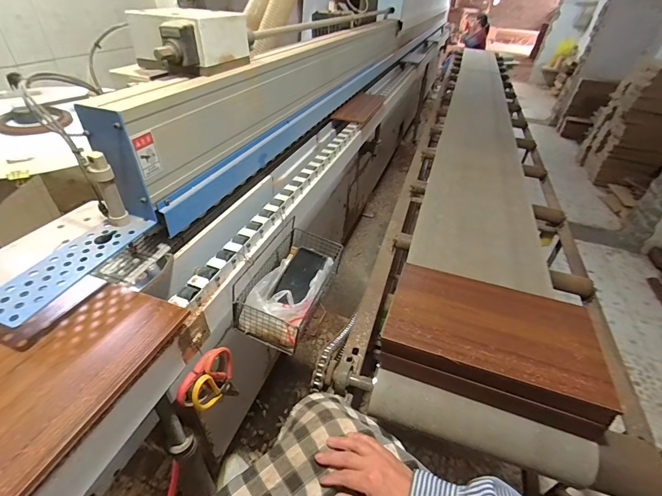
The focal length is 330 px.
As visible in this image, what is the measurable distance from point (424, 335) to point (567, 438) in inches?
11.89

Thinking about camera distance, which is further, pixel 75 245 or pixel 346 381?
pixel 346 381

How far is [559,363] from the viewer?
594mm

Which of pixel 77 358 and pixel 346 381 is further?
pixel 346 381

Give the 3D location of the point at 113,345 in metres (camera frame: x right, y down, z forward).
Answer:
(-0.281, 0.126, 0.430)

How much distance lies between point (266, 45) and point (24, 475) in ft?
6.238

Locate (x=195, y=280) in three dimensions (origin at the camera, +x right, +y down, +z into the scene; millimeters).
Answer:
(-220, 52, 541)

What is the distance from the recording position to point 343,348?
81.9 centimetres

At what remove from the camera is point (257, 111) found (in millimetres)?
757

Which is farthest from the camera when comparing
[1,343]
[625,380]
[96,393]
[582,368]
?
[625,380]

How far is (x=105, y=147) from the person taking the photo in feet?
1.599

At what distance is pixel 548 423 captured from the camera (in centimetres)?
61.0

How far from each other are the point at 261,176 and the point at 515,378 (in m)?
0.695

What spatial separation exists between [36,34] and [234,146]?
6.674 feet

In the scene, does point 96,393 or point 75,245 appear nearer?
point 96,393

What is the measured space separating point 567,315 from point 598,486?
303 millimetres

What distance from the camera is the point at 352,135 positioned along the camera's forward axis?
3.819 ft

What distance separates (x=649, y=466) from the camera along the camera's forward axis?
59.6cm

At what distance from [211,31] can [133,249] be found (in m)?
0.413

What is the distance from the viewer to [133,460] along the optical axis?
44.87 inches

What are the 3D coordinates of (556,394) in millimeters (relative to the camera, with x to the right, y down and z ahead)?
(376, 245, 555)

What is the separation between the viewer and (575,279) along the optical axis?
101.5cm

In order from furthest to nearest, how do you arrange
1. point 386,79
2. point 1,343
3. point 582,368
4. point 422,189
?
point 386,79 → point 422,189 → point 582,368 → point 1,343
